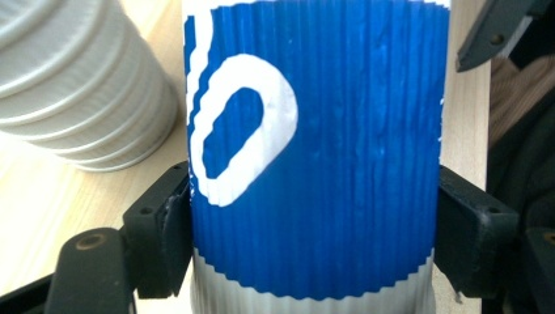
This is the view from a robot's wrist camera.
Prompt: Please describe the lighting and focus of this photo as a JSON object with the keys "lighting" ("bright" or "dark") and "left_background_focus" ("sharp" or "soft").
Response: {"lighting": "bright", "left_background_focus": "soft"}

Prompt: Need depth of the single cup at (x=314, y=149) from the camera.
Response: 1.9 inches

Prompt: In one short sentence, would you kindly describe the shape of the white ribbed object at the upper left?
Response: It is round and tapered, with raised ridges running around it.

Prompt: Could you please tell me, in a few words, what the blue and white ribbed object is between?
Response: Between the black gripper's fingers.

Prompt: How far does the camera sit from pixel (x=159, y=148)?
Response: 6.6 inches

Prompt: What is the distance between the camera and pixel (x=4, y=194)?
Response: 6.3 inches

